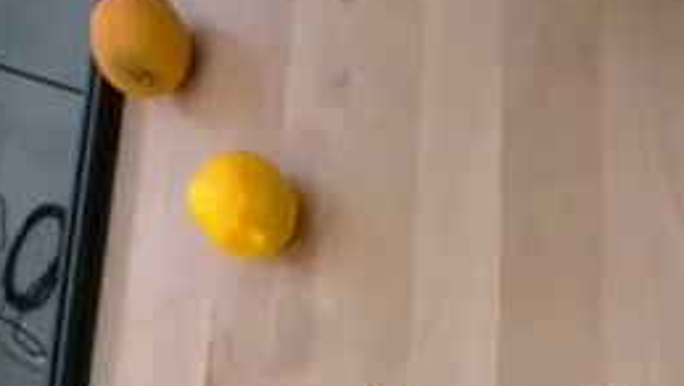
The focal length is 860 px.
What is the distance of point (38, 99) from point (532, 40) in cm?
256.1

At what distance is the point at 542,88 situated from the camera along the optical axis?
375mm

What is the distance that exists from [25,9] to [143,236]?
2636mm

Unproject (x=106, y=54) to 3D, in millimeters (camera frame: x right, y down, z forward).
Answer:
(-139, -81, 538)

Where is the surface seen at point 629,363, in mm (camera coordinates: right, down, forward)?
(108, 64, 310)

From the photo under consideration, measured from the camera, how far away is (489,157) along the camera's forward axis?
384 millimetres

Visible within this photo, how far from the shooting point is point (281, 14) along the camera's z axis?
51.8 cm

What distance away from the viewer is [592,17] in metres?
0.368

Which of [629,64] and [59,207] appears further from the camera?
[59,207]

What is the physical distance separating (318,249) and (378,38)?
0.114 metres

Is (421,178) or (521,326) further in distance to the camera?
(421,178)

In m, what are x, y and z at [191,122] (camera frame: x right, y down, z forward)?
(-0.092, -0.042, 0.548)

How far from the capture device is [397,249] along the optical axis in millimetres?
405

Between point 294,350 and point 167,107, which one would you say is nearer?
point 294,350

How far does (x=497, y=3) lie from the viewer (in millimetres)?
407

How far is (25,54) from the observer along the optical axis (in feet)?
9.382

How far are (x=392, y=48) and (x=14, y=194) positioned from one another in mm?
2448

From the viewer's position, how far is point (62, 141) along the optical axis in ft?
8.376

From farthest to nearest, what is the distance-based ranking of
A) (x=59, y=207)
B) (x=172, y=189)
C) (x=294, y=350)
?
(x=59, y=207), (x=172, y=189), (x=294, y=350)

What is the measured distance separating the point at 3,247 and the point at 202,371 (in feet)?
7.605

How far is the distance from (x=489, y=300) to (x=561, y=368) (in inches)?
1.83

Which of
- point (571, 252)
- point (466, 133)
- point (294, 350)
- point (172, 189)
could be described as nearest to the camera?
point (571, 252)

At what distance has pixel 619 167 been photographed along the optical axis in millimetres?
338
